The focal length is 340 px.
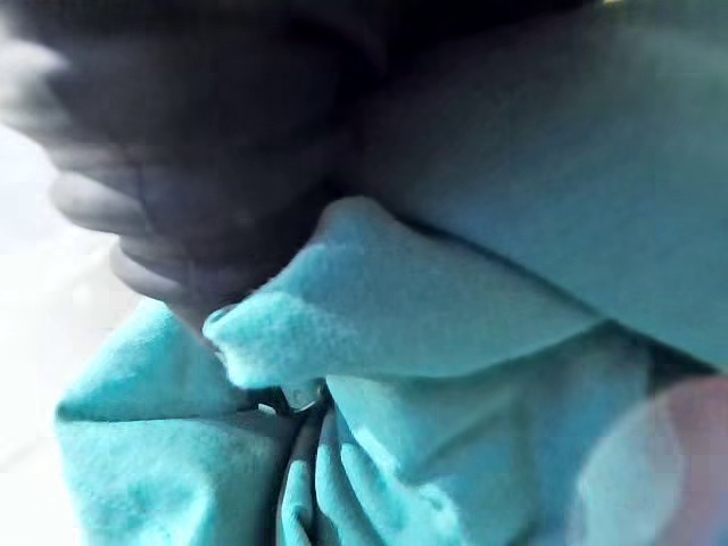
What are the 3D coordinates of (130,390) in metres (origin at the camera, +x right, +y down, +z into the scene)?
(-0.052, 0.024, 0.078)

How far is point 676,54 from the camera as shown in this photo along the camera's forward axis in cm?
4.3

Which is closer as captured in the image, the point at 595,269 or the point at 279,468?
the point at 595,269

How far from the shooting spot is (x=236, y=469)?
7.6cm

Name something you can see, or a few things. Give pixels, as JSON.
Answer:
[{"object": "teal cloth", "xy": [432, 375]}]

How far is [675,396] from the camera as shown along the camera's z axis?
5.5 centimetres

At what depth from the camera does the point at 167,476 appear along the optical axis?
0.074 metres

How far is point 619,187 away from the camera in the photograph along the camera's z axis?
1.90 inches

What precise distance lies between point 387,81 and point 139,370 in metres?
0.079

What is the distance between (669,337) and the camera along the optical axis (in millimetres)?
51

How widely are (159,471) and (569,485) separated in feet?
0.267

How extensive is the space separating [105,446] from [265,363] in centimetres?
5.5

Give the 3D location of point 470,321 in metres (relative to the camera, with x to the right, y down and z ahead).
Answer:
(0.017, 0.006, 0.052)

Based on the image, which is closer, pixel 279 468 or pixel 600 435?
pixel 600 435

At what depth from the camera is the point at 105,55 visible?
37 mm

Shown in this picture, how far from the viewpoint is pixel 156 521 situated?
2.86 inches

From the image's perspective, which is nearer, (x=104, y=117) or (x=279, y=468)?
(x=104, y=117)

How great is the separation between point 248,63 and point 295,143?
0.012m
